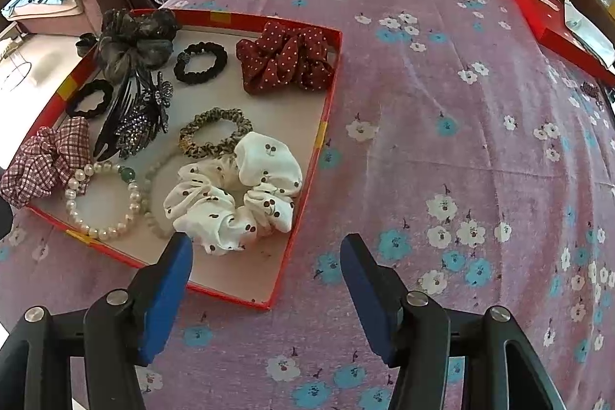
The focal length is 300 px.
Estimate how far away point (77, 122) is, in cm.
22.9
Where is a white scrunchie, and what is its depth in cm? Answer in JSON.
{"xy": [198, 207], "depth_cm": 17.9}
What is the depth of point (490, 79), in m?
0.281
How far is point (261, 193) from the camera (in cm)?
18.7
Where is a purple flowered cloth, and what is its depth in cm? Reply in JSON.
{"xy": [468, 158], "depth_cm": 23.0}
